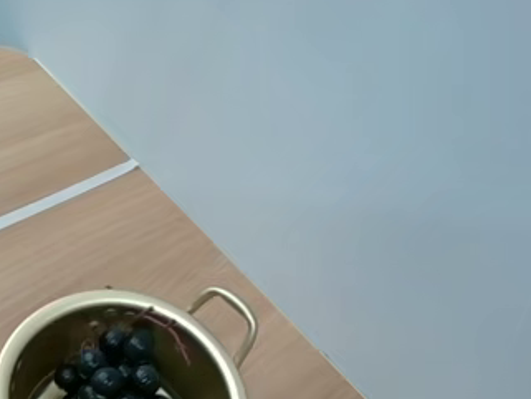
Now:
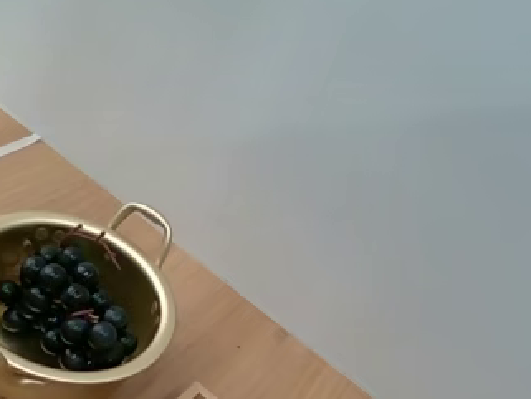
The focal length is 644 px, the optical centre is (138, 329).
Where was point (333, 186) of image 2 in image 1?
[465, 288]
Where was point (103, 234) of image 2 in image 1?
[177, 319]
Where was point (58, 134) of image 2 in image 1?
[155, 162]
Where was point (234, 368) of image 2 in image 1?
out of view
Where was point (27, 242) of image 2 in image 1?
[94, 323]
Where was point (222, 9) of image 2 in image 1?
[348, 59]
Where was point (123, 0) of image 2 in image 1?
[232, 32]
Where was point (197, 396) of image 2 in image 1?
out of view
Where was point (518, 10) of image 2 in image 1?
out of view
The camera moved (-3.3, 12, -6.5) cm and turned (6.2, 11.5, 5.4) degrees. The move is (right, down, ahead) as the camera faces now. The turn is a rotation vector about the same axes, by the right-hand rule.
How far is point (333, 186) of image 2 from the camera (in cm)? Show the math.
In image 1: (465, 288)
Lens distortion: small
With the camera's turn undone = (465, 288) rotated by (-6.2, -11.5, -5.4) degrees = (313, 336)
Parallax in y = 336 - 186 = 150 px
Pixels from centre = 336 - 329 = 7 px
Depth = (focal length * move down - pixels from centre * move ahead) / parallax = (644 * 12 - 7 * (-6.5)) / 150 = (7728 - (-45.5)) / 150 = 7773.5 / 150 = 51.8 cm
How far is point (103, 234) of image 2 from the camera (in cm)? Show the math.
In image 1: (177, 319)
Lens distortion: small
With the camera's turn undone = (177, 319) rotated by (-6.2, -11.5, -5.4) degrees = (49, 392)
Parallax in y = 392 - 234 = 158 px
Pixels from centre = 392 - 329 = 63 px
Depth = (focal length * move down - pixels from centre * move ahead) / parallax = (644 * 12 - 63 * (-6.5)) / 158 = (7728 - (-409.5)) / 158 = 8137.5 / 158 = 51.5 cm
